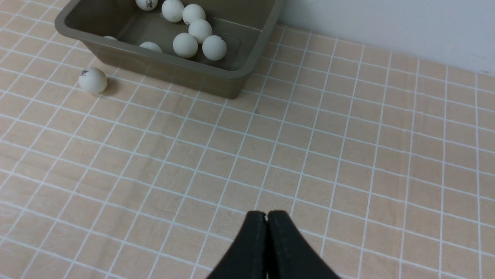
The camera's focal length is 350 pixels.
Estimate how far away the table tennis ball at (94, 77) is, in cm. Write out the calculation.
Real size ≈ 3.9 cm
Endpoints: (87, 92), (98, 69)
Size in pixels = √((98 - 87)² + (92 - 69)²) = 25 px
Depth = focal length · real size / size in pixels = 350 · 3.9 / 25 = 54.6 cm
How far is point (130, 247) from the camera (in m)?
0.44
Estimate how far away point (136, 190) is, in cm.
47.5
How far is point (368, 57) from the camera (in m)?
0.61
